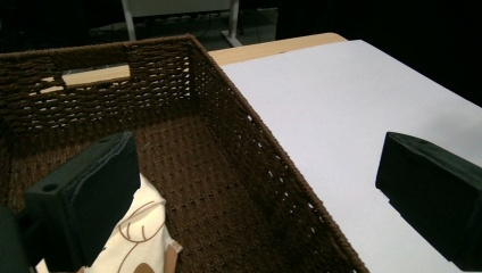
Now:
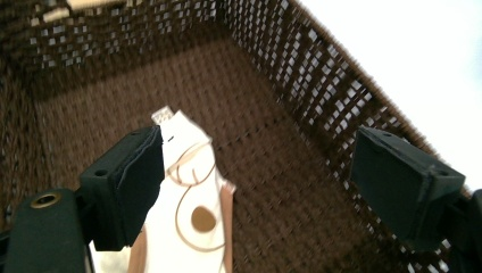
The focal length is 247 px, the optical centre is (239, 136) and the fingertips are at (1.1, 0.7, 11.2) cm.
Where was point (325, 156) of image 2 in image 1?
[268, 221]
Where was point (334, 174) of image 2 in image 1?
[277, 238]
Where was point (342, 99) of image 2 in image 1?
[271, 169]
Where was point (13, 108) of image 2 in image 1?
out of view
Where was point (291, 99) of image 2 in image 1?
[242, 169]
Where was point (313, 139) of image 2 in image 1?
[258, 205]
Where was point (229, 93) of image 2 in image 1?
[190, 161]
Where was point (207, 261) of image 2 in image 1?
out of view
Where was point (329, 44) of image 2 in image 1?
[258, 126]
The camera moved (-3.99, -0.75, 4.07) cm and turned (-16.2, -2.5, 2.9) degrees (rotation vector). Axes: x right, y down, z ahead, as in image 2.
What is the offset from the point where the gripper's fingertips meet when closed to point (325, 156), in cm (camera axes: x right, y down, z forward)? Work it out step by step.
In image 1: (268, 221)
Lens distortion: small
Without the rotation = (268, 221) rotated by (16.2, 2.5, -2.9) degrees = (280, 147)
Shift in x = 280 - 325 = -45 px
Pixels from centre = 280 - 239 = 41 px
Depth = (focal length * move right - pixels from centre * move ahead) / shift = (247 * (-3.99) - 41 * 4.07) / (-45) = (-985.53 - 166.87) / (-45) = -1152.4 / (-45) = 25.6 cm
Right of the camera = (x - centre x) * depth / focal length = (325 - 239) * 25.6 / 247 = 8.9 cm
Down from the camera = (y - centre y) * depth / focal length = (156 - 136) * 25.6 / 247 = 2.1 cm
From the fingertips = (right, down, depth) - fingertips = (8.9, 2.1, 25.6) - (1.1, 0.7, 11.2) = (7.8, 1.4, 14.4) cm
Would the fingertips close on that exact spot? no
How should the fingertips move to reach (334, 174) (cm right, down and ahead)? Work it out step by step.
In image 1: (277, 238)
Lens distortion: small
Without the rotation = (277, 238) rotated by (16.2, 2.5, -2.9) degrees = (288, 161)
Shift in x = 288 - 334 = -46 px
Pixels from centre = 288 - 239 = 49 px
Depth = (focal length * move right - pixels from centre * move ahead) / shift = (247 * (-3.99) - 49 * 4.07) / (-46) = (-985.53 - 199.43) / (-46) = -1184.96 / (-46) = 25.8 cm
Right of the camera = (x - centre x) * depth / focal length = (334 - 239) * 25.8 / 247 = 9.9 cm
Down from the camera = (y - centre y) * depth / focal length = (174 - 136) * 25.8 / 247 = 4.0 cm
From the fingertips = (right, down, depth) - fingertips = (9.9, 4.0, 25.8) - (1.1, 0.7, 11.2) = (8.8, 3.3, 14.6) cm
Would the fingertips close on that exact spot? no
